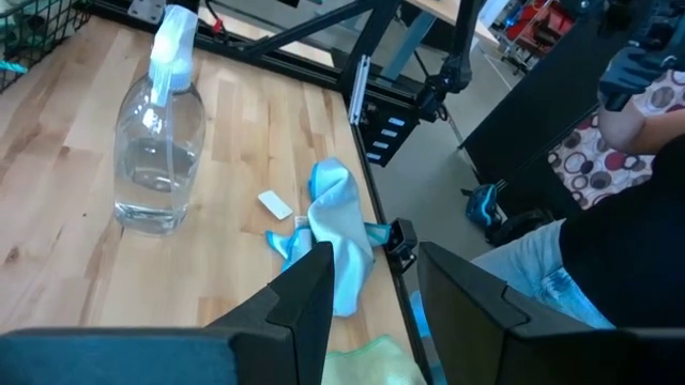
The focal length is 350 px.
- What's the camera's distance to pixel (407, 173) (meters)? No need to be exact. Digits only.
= 2.43
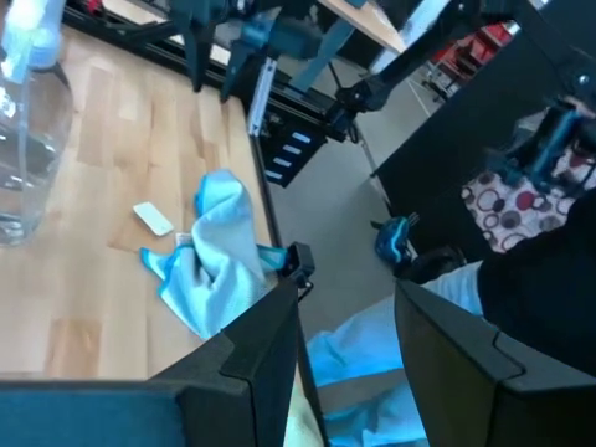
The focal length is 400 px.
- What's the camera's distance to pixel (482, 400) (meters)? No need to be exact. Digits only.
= 0.06
